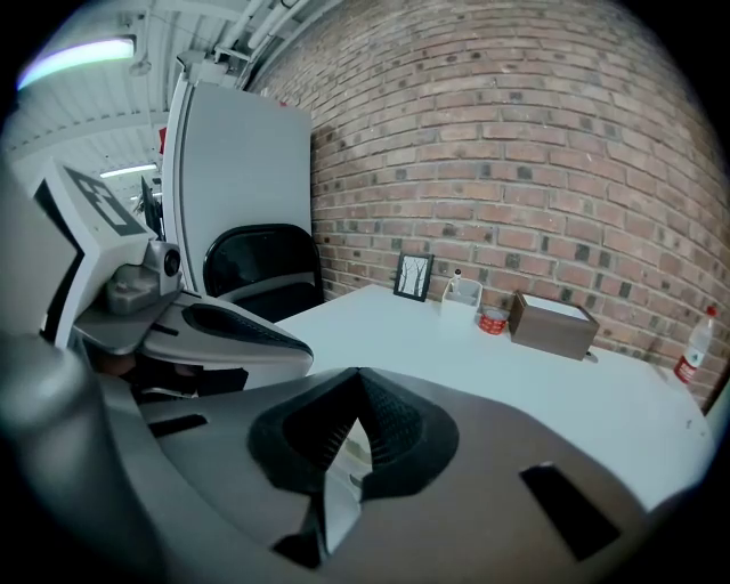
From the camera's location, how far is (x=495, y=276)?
1.346ft

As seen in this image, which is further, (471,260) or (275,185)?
(275,185)

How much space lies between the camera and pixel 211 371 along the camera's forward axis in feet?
0.202

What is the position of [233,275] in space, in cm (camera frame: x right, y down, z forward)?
(-40.4, -3.1, 46.2)

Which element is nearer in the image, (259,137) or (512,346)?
(512,346)

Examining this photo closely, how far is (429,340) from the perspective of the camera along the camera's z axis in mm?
349

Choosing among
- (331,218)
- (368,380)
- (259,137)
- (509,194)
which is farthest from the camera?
(331,218)

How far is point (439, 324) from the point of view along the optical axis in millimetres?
407

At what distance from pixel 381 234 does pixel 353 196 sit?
0.649 ft

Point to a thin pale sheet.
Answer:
(340, 485)

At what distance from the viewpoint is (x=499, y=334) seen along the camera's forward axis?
347 millimetres

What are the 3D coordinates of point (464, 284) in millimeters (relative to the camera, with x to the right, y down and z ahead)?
(296, -3, 459)

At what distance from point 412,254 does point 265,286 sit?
52.3 centimetres

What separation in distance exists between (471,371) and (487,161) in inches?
19.93

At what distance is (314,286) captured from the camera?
73.7 centimetres

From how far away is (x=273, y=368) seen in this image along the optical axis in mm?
87

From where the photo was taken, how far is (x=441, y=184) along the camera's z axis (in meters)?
0.432

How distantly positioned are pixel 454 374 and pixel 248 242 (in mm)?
640
